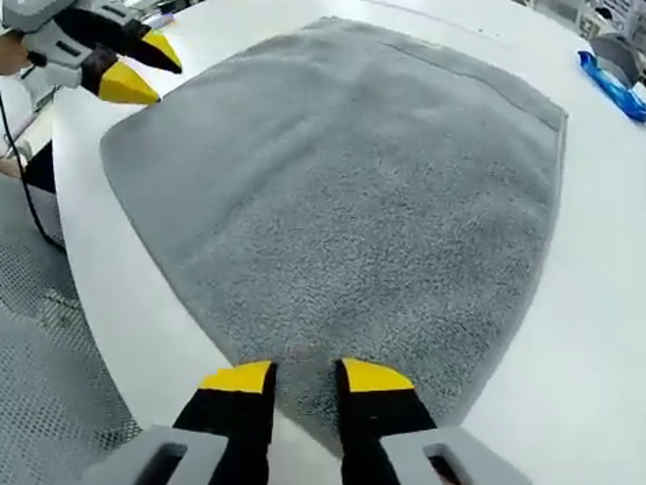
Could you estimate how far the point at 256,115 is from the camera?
21.3cm

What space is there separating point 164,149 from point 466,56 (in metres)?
0.341

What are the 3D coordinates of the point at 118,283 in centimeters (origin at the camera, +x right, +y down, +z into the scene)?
(-13.1, 2.8, 15.1)

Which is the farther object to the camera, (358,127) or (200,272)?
(358,127)

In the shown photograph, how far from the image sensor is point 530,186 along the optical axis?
0.164 meters

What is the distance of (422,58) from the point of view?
9.97 inches

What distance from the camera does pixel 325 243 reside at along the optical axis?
15.4cm

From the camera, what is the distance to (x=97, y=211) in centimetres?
18.3

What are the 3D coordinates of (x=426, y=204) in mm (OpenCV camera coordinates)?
(61, -22, 162)

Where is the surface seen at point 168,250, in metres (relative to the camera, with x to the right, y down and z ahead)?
(-0.094, 0.006, 0.159)

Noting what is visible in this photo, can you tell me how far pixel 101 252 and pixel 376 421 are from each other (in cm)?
20.3

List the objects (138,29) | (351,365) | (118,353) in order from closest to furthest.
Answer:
(351,365)
(118,353)
(138,29)

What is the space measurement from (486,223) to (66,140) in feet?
1.542

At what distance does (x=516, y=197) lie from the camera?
0.526 feet

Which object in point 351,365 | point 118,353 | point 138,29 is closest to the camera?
point 351,365

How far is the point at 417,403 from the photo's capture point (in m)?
0.074

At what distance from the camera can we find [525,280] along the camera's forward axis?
5.30 inches

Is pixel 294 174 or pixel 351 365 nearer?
pixel 351 365

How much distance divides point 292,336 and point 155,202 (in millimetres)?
136

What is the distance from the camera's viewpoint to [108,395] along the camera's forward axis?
0.116 m

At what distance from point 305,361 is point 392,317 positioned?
0.046 meters

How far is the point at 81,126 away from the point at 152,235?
0.919 ft
